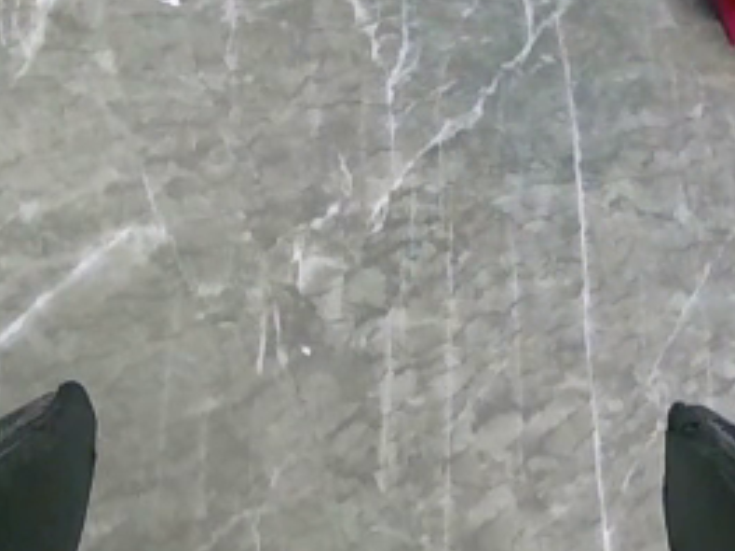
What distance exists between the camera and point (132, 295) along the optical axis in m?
0.39

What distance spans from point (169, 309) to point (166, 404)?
0.04 m

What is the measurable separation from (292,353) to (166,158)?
89mm

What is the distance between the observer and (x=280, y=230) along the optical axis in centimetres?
43.6

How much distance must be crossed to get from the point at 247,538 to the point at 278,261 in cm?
10.9

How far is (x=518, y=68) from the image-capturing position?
54.6 cm

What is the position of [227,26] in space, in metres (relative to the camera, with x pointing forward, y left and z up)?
(0.466, 0.058, 0.105)

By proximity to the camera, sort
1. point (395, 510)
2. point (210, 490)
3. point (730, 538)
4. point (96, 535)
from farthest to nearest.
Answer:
point (395, 510), point (210, 490), point (96, 535), point (730, 538)

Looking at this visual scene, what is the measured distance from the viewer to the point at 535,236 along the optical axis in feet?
1.66

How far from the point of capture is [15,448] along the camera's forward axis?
0.406 feet

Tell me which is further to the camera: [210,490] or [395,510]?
[395,510]

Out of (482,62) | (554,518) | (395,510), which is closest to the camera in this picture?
(395,510)

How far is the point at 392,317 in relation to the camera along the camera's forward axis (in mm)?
445

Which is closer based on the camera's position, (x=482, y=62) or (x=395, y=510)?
(x=395, y=510)

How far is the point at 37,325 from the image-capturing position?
0.37 m

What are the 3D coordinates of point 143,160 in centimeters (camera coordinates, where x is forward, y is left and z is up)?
(41.9, 8.4, 4.3)

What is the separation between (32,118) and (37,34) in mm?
38

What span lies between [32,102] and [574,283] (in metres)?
0.25

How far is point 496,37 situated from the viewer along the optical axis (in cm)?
54.9

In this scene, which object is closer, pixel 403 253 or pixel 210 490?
pixel 210 490

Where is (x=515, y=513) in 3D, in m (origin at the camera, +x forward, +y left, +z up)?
(0.435, -0.060, -0.095)

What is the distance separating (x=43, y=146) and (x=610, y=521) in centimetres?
27.2

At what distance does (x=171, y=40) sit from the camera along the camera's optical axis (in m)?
0.45
